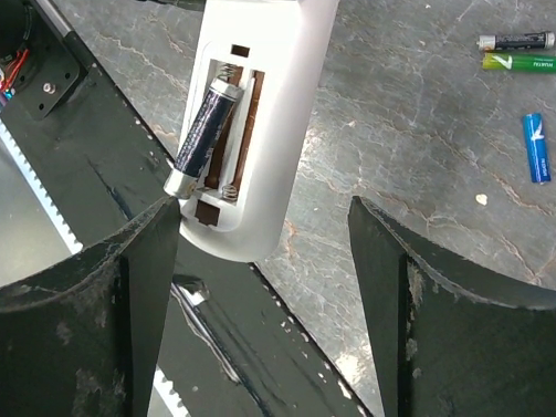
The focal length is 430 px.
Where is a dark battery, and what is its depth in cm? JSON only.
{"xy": [222, 95], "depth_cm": 14.0}
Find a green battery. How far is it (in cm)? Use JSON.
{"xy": [495, 62], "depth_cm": 27.2}
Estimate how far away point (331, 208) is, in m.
0.310
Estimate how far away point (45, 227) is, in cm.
39.7
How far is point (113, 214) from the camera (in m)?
0.372
